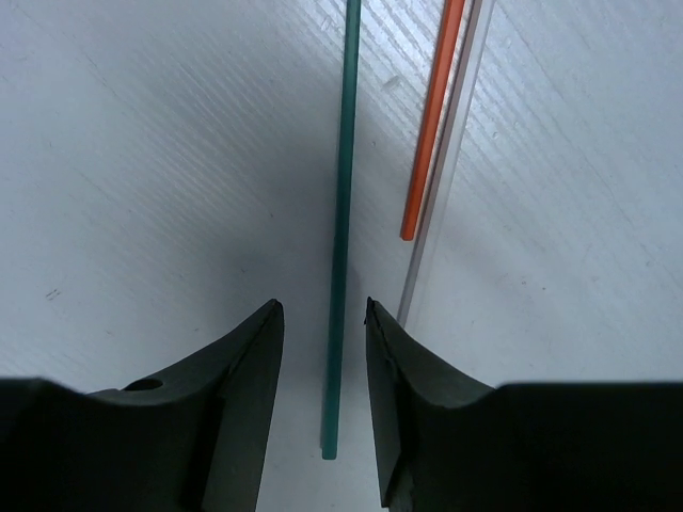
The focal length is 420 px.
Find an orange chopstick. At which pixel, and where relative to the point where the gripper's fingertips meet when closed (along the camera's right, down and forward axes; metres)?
[434,116], offset (0.037, -0.065, -0.012)

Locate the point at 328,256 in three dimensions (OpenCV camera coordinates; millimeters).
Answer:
(-5, -2, 158)

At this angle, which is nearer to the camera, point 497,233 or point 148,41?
point 148,41

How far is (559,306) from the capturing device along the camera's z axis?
0.167 m

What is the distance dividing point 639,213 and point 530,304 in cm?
5.1

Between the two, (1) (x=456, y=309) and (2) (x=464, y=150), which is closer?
(2) (x=464, y=150)

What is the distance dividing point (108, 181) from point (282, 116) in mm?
67

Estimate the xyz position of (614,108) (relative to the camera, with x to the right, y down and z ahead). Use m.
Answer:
(0.091, -0.052, 0.138)

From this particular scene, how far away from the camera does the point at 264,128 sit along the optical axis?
0.460 feet

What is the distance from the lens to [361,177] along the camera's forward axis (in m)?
0.147

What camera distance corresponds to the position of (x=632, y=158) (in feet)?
0.474

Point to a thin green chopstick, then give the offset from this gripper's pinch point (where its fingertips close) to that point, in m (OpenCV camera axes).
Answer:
(339, 214), offset (0.006, -0.034, 0.002)

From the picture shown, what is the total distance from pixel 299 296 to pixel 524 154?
0.318ft

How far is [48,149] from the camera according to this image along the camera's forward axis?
0.143 m

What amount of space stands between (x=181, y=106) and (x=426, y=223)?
93 mm

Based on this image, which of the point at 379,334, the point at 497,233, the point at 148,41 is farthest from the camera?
the point at 497,233

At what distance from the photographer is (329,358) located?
0.577ft

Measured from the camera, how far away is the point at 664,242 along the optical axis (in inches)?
6.17

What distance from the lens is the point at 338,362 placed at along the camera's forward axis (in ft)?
0.577
